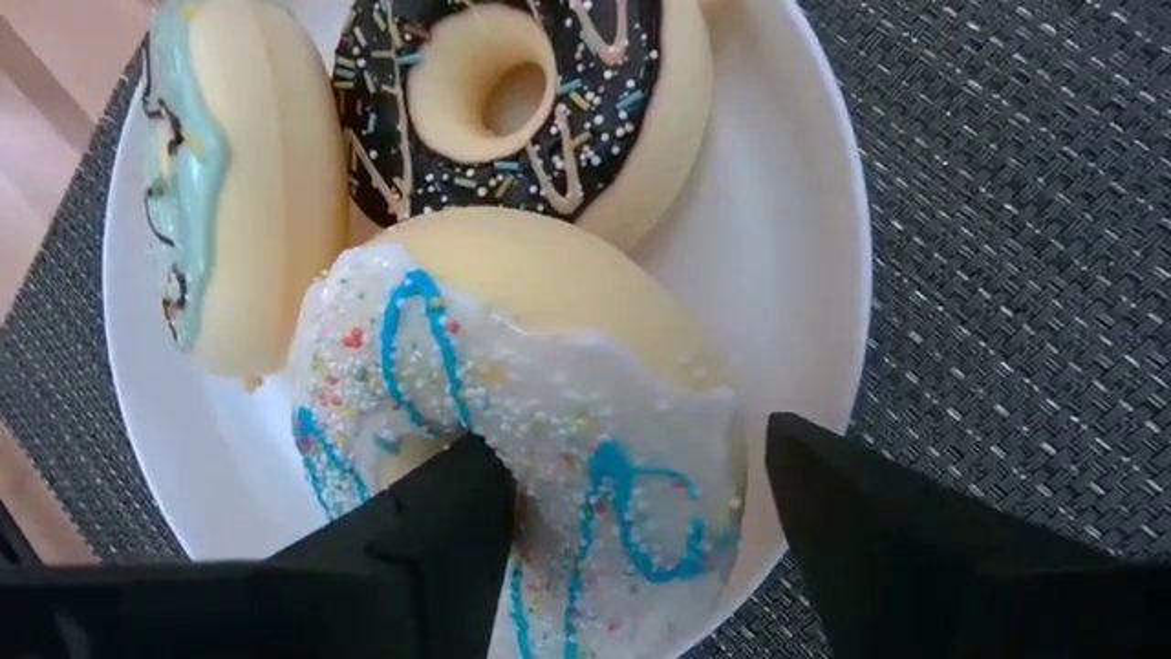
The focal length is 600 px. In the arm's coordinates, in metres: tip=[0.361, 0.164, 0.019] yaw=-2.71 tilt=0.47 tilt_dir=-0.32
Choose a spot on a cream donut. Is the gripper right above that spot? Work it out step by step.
Cream donut: pixel (531, 403)
Where the gripper would land: (646, 435)
Error right in the picture ≈ -0.009 m
Error up in the picture ≈ 0.010 m
Picture right, in the arm's axes = (cos(yaw), sin(yaw)) = (cos(-2.71), sin(-2.71)) = (-0.908, -0.418)
Picture up, in the arm's axes = (-sin(yaw), cos(yaw)) = (0.418, -0.908)
Move = error right × picture right + error up × picture up = -0.009 × (-0.908, -0.418) + 0.010 × (0.418, -0.908) = (0.012, -0.005) m
Goal = tip + move = (0.361, 0.164) + (0.012, -0.005) = (0.373, 0.159) m
Length of the move = √(0.012² + (-0.005)²) = 0.013 m
Lined up (within 0.02 m)? 0.013 < 0.02, so yes
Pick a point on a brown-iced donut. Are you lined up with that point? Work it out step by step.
Brown-iced donut: pixel (604, 110)
Where the gripper would land: (646, 435)
Error right in the picture ≈ -0.007 m
Error up in the picture ≈ 0.058 m
Picture right, in the arm's axes = (cos(yaw), sin(yaw)) = (cos(-2.71), sin(-2.71)) = (-0.908, -0.418)
Picture up, in the arm's axes = (-sin(yaw), cos(yaw)) = (0.418, -0.908)
Move = error right × picture right + error up × picture up = -0.007 × (-0.908, -0.418) + 0.058 × (0.418, -0.908) = (0.031, -0.050) m
Goal = tip + move = (0.361, 0.164) + (0.031, -0.050) = (0.392, 0.114) m
Length of the move = √(0.031² + (-0.050)²) = 0.059 m
Lined up (within 0.02 m)? 0.059 ≥ 0.02, so no
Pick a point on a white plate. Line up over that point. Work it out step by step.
White plate: pixel (826, 218)
Where the gripper would land: (646, 435)
Error right in the picture ≈ 0.030 m
Error up in the picture ≈ 0.040 m
Picture right, in the arm's axes = (cos(yaw), sin(yaw)) = (cos(-2.71), sin(-2.71)) = (-0.908, -0.418)
Picture up, in the arm's axes = (-sin(yaw), cos(yaw)) = (0.418, -0.908)
Move = error right × picture right + error up × picture up = 0.030 × (-0.908, -0.418) + 0.040 × (0.418, -0.908) = (-0.011, -0.049) m
Goal = tip + move = (0.361, 0.164) + (-0.011, -0.049) = (0.350, 0.115) m
Length of the move = √((-0.011)² + (-0.049)²) = 0.050 m
Lined up before moving (within 0.02 m)? 0.050 ≥ 0.02, so no
